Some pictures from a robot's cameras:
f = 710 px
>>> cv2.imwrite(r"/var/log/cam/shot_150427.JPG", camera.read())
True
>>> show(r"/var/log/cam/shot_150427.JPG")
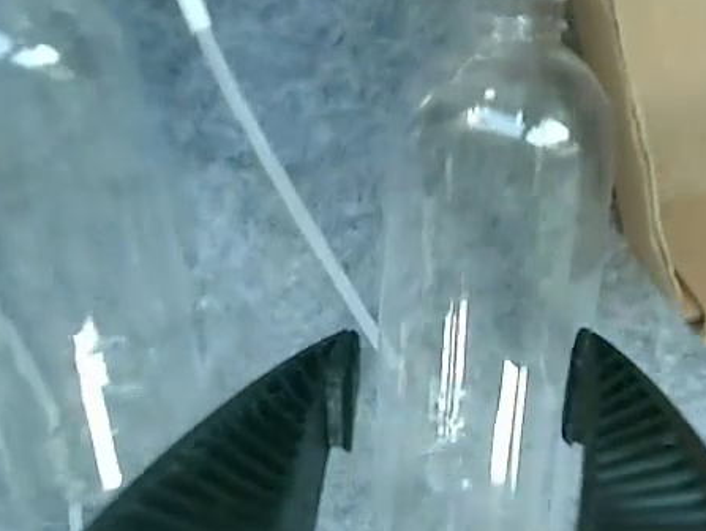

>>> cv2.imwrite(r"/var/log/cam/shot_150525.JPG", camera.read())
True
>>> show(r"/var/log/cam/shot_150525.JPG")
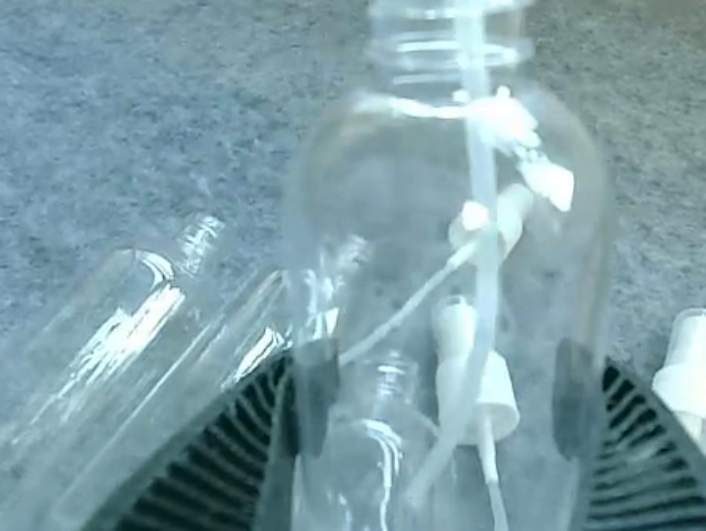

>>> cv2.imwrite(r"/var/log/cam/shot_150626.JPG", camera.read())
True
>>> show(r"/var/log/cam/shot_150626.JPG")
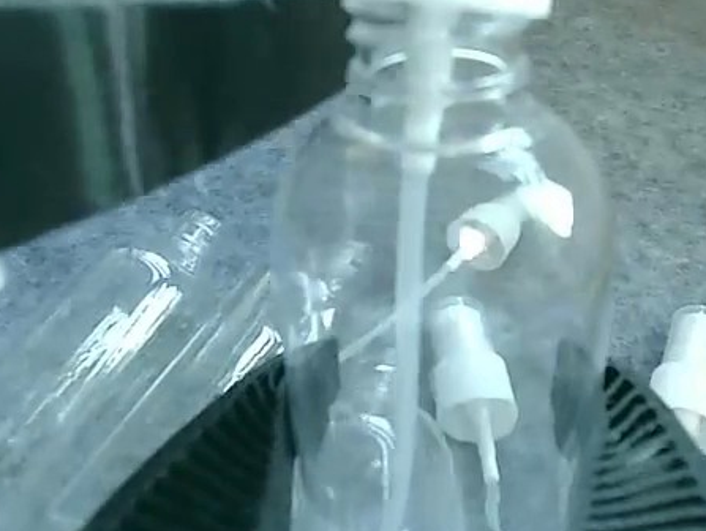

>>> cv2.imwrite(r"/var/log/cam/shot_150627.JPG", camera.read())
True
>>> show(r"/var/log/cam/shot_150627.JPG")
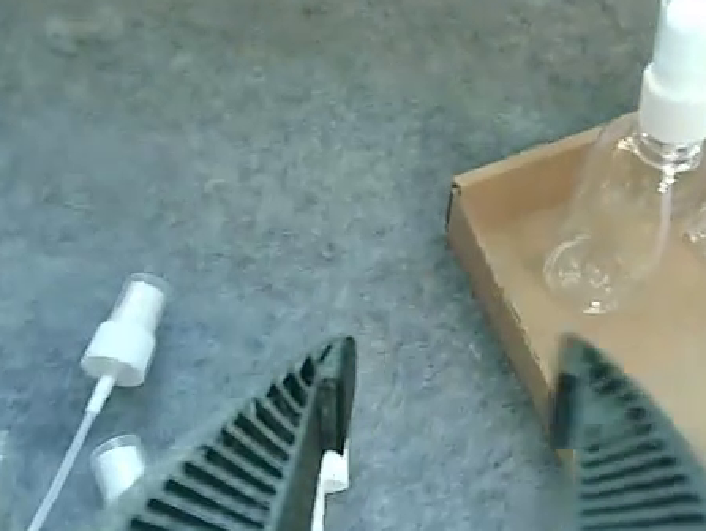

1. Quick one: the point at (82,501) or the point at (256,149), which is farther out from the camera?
the point at (256,149)
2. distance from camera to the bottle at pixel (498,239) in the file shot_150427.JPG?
0.155 metres
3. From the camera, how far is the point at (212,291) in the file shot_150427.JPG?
0.166 metres
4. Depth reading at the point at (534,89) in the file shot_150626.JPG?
0.310 metres
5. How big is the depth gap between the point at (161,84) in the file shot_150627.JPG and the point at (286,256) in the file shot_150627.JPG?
0.050 metres
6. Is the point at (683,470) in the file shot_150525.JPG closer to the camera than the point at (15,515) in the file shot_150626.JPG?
yes
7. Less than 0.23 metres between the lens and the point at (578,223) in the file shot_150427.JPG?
yes
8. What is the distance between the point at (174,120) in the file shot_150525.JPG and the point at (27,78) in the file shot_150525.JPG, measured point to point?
0.077 metres
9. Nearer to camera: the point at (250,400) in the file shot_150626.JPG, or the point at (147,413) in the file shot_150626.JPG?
the point at (250,400) in the file shot_150626.JPG
